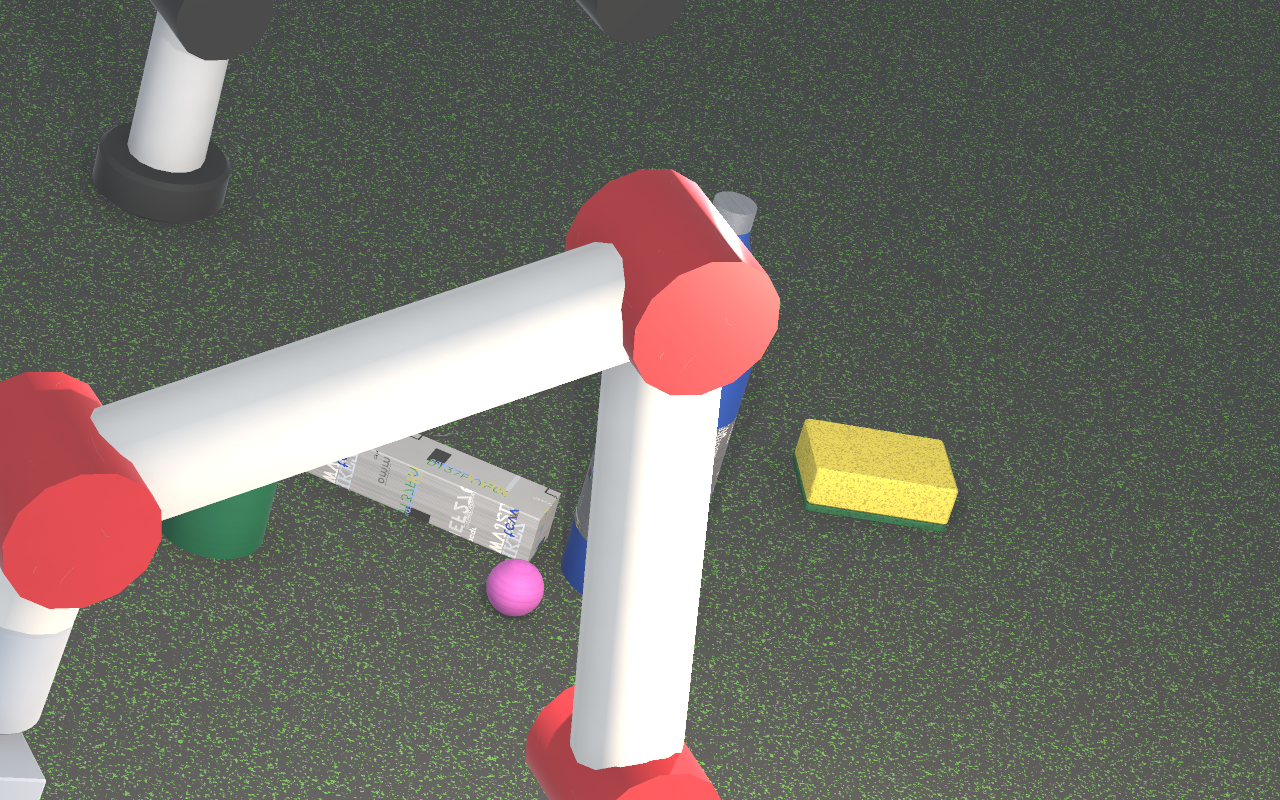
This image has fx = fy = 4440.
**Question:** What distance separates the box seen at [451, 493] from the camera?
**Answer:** The box seen at [451, 493] sits 3.12 m from the camera.

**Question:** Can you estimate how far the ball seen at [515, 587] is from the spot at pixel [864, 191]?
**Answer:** The straight-line distance between the spot at pixel [864, 191] and the ball seen at [515, 587] is 0.81 m.

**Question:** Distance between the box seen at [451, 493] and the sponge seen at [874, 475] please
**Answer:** As the crow flies, the box seen at [451, 493] to the sponge seen at [874, 475] is 0.34 m.

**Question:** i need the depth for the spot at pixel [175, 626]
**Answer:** The distance from the camera to the spot at pixel [175, 626] is 2.95 m.

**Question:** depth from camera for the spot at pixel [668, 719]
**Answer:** Relative to the camera, the spot at pixel [668, 719] sits at a depth of 2.57 m.

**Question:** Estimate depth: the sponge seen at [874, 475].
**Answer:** From the viewpoint of this photo, the sponge seen at [874, 475] is 3.28 m away.

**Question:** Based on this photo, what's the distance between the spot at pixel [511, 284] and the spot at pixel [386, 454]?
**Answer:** The spot at pixel [511, 284] and the spot at pixel [386, 454] sit about 0.76 m from each other.

